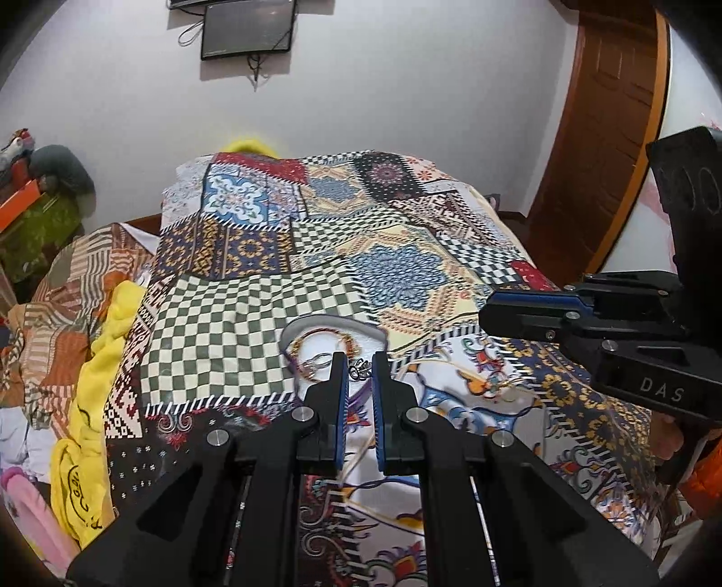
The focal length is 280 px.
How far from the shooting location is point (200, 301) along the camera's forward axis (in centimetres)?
28.8

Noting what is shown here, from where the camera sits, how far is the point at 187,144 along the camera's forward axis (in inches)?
38.27

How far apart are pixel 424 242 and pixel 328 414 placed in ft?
1.191

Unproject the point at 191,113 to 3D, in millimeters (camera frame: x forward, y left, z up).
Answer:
(880, 768, 800)

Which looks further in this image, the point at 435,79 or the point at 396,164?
the point at 435,79

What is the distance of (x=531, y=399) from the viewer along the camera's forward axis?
0.200 m

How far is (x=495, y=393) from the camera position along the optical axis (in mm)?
209

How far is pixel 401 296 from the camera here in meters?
0.330

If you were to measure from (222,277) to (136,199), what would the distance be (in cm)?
124.0

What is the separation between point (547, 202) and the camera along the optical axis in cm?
166.0

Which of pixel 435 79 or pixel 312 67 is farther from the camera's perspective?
pixel 435 79

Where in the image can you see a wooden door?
[605,135]

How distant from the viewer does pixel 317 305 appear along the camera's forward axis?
0.311 metres

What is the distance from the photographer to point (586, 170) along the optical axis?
123.8 centimetres

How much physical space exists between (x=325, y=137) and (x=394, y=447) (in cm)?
140.4

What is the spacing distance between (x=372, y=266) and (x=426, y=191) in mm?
397

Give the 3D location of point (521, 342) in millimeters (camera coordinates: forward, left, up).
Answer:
(266, -176, -57)

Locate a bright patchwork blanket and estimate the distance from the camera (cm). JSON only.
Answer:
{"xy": [361, 270], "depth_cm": 35.7}
